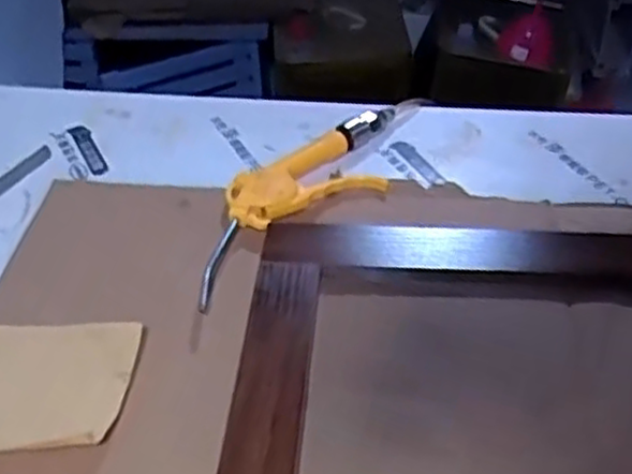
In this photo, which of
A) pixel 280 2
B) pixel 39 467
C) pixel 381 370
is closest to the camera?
pixel 39 467

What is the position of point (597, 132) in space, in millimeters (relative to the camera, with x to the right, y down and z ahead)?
(267, -99, 737)

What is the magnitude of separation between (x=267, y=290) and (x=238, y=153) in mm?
202

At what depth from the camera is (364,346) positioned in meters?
0.551

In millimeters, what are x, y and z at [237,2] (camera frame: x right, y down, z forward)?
(-154, -463, 1567)

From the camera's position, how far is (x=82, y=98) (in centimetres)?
79.0

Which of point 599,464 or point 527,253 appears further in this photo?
point 527,253

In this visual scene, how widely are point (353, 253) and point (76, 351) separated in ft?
0.690

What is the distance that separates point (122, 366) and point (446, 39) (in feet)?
3.442

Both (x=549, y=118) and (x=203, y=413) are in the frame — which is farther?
(x=549, y=118)

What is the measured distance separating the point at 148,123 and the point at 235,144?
0.087 metres

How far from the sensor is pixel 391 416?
0.524 m

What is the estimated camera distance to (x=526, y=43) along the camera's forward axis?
141.8cm

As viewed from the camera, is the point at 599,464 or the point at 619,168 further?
the point at 619,168

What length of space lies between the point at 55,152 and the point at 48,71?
2.569 feet

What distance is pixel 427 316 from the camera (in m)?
0.567

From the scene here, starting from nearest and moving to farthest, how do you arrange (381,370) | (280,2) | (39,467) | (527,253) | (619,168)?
(39,467), (381,370), (527,253), (619,168), (280,2)

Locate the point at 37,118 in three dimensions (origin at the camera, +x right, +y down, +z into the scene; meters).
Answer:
(-0.266, -0.114, 0.784)

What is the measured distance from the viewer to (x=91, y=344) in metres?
0.544

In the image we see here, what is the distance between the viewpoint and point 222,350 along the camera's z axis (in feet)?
1.824

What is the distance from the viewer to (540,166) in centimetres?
70.7

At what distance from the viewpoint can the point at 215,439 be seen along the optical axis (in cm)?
50.1

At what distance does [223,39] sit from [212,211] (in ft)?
2.895
